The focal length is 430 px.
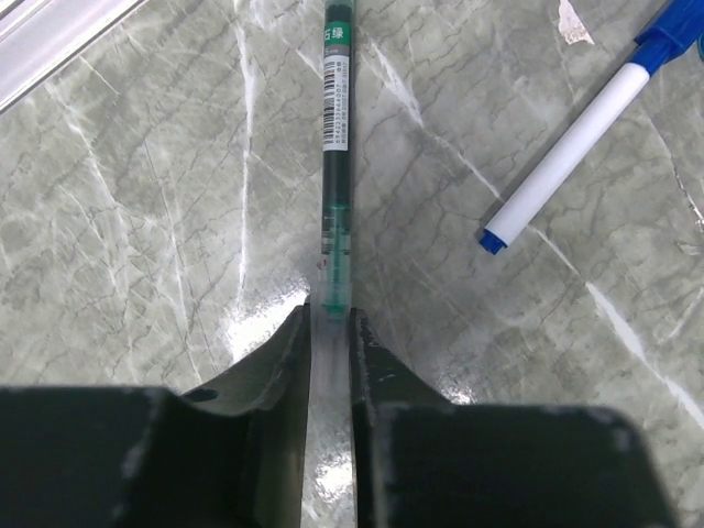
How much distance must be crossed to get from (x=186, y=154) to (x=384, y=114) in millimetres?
71

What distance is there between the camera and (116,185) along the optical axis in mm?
156

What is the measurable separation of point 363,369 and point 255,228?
80 millimetres

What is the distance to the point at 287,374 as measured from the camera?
0.088 metres

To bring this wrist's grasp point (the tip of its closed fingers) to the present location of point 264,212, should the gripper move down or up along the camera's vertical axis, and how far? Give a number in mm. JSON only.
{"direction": "up", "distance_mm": 37}

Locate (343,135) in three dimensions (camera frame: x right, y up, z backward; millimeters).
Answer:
(-2, 43, -142)

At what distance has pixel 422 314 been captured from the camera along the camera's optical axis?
0.152m

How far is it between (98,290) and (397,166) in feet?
0.392

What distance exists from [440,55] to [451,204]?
0.163 ft

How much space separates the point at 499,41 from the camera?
0.141m

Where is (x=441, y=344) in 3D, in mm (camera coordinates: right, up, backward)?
(32, -28, -152)

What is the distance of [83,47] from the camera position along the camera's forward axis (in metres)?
0.152

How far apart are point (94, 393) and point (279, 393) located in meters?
0.045

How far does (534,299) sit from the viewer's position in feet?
0.487

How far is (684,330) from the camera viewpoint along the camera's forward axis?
0.146 meters

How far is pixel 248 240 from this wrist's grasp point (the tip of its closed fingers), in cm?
4.1

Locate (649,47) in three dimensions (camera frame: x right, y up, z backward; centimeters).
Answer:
(9.2, 6.7, -13.1)

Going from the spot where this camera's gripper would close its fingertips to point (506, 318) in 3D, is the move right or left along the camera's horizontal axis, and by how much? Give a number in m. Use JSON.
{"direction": "right", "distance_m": 0.060}

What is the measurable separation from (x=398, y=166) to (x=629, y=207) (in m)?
0.079

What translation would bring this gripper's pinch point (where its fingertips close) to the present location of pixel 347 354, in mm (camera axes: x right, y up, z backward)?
(5, -14, -4)

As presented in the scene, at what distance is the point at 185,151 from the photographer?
0.501 ft

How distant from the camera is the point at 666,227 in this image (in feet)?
0.469
